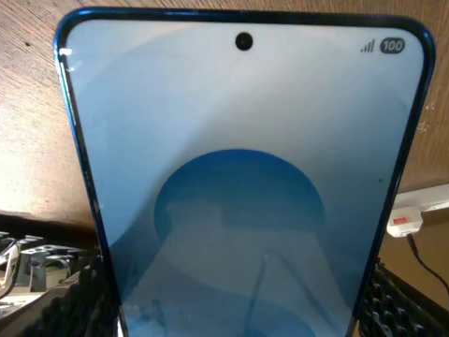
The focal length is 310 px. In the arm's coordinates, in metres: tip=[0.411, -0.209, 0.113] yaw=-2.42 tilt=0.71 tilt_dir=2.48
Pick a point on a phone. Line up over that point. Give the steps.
Phone: pixel (245, 110)
Going straight down, the gripper lands at: (241, 276)
Offset right in the image ≈ 0.005 m
Offset up in the image ≈ 0.046 m
Image right, in the arm's axes = (cos(yaw), sin(yaw)) = (cos(-2.42), sin(-2.42)) = (-0.751, -0.661)
Image up, in the arm's axes = (-sin(yaw), cos(yaw)) = (0.661, -0.751)
Move = offset right × image right + offset up × image up = 0.005 × (-0.751, -0.661) + 0.046 × (0.661, -0.751) = (0.027, -0.038) m
New position = tip + move = (0.411, -0.209) + (0.027, -0.038) = (0.438, -0.247) m
Distance to move = √(0.027² + (-0.038)²) = 0.047 m
Lined up before the move (within 0.02 m)? 0.047 ≥ 0.02, so no
